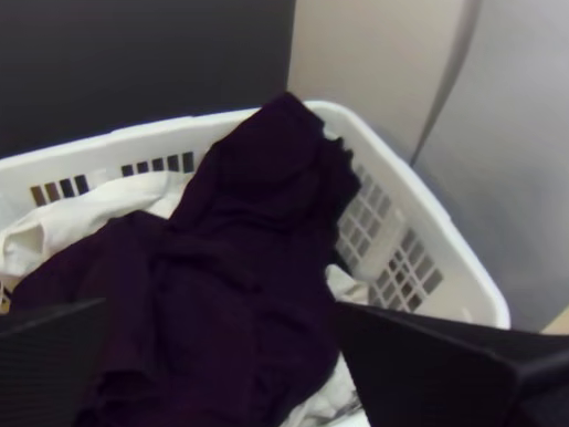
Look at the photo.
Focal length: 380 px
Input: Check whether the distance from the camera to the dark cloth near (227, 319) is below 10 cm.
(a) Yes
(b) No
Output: b
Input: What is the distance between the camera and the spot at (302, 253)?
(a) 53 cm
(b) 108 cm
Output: a
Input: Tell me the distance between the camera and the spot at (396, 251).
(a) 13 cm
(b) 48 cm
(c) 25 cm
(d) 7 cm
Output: b
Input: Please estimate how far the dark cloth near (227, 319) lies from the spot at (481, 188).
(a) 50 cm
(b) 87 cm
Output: a
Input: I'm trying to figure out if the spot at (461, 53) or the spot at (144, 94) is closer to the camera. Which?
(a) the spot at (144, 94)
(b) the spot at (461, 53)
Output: b
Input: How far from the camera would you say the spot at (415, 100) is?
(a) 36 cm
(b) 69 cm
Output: b
